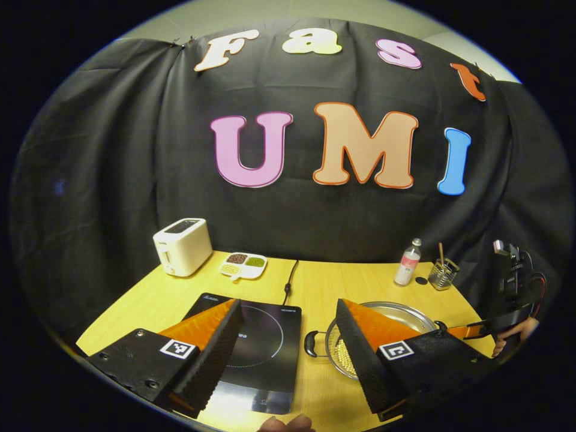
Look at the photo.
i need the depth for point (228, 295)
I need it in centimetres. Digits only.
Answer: 49.2
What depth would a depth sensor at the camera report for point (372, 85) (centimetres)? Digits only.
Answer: 44.8
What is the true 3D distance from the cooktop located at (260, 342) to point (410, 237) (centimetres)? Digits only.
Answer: 65.7
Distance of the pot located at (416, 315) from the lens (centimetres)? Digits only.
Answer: 30.1
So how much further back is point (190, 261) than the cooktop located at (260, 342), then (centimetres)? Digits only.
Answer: 28.1
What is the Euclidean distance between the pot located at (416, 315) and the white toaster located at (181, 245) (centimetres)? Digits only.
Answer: 67.3
